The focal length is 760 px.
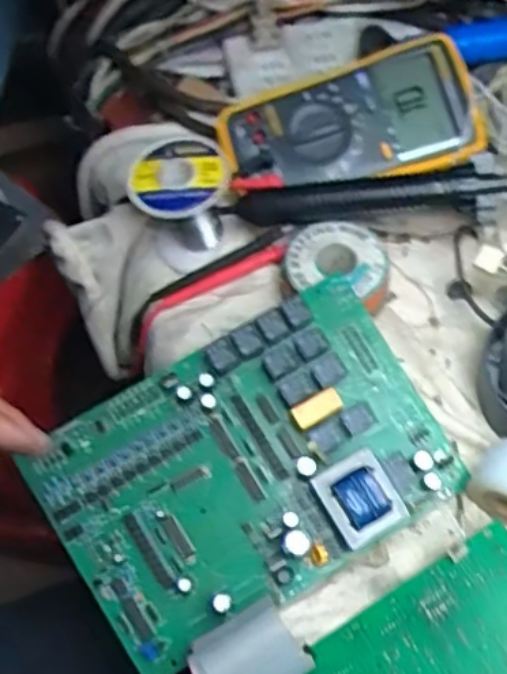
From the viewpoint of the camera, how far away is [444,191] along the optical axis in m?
0.509

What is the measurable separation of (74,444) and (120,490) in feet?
0.127

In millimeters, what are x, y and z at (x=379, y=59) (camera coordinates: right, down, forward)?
(92, -195, 567)

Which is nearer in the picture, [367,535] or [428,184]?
[367,535]

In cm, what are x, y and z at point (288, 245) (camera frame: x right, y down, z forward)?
(2.6, -6.0, 53.6)

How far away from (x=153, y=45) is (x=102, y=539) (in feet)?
1.307

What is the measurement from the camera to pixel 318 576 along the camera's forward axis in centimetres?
44.6

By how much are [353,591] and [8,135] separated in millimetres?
721

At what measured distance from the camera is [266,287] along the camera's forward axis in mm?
533

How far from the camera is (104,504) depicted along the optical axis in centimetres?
45.9

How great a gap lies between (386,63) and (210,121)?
13.5 cm

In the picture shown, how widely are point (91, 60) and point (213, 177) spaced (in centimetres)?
20.3

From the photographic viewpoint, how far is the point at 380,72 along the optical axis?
1.847ft

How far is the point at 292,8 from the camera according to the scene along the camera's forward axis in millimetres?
645

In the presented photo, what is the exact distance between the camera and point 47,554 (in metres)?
1.031

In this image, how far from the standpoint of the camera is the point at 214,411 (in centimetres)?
46.8

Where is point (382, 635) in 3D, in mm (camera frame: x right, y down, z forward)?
(72, 169, 408)

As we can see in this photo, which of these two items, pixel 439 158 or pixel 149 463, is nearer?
pixel 149 463

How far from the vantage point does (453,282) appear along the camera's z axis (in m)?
0.535

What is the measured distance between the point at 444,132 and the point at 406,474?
248mm

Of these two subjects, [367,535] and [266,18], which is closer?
[367,535]

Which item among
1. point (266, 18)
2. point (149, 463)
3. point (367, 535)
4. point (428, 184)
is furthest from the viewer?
point (266, 18)

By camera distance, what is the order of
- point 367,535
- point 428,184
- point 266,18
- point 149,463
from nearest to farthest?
point 367,535 < point 149,463 < point 428,184 < point 266,18
